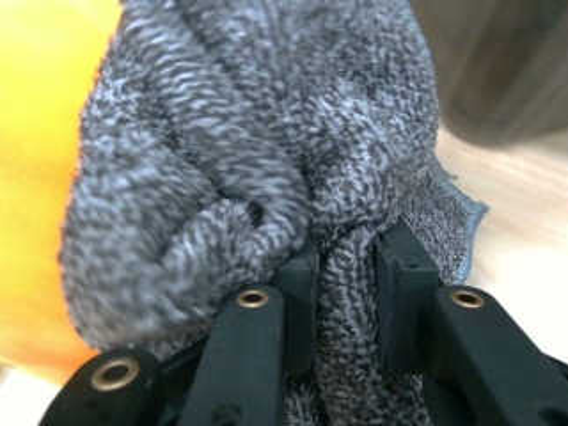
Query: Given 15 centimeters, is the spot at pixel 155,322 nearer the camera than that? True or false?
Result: true
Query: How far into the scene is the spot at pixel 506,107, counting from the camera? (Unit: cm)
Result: About 16.5 centimeters from the camera.
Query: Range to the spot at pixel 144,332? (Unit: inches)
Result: Looks like 3.0 inches.
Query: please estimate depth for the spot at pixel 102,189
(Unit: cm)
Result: 7.8 centimeters.
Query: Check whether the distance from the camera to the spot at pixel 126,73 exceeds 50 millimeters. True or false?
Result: true
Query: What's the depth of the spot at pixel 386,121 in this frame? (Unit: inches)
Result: I'd estimate 3.4 inches.
